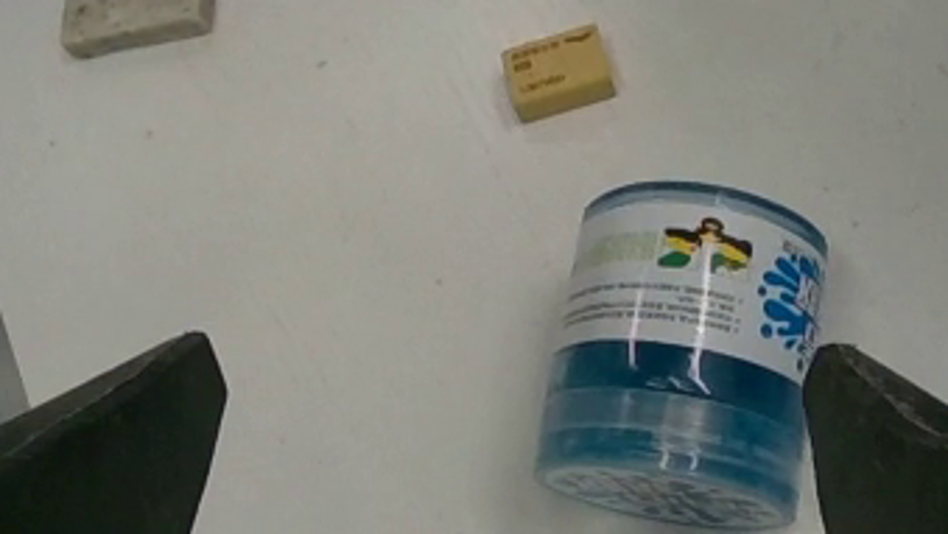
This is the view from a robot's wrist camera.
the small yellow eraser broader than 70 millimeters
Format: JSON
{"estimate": false}

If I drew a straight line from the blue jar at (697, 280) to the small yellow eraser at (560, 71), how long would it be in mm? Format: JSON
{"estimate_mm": 118}

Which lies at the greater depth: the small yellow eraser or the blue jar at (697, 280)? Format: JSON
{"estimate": "small yellow eraser"}

